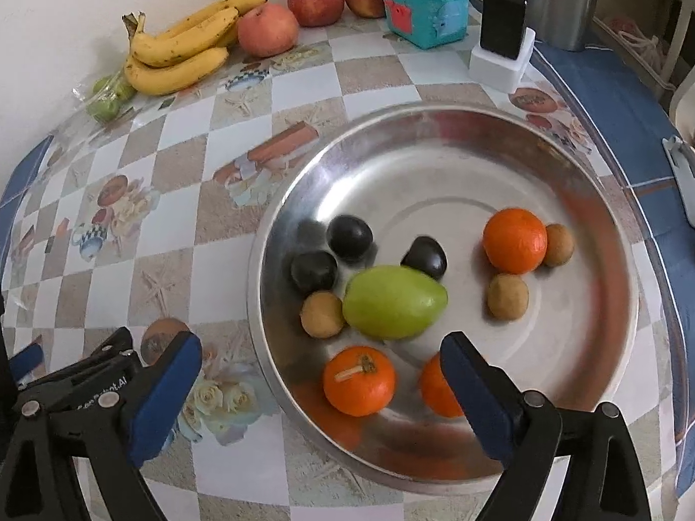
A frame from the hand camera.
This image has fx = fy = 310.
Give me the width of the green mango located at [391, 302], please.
50 mm
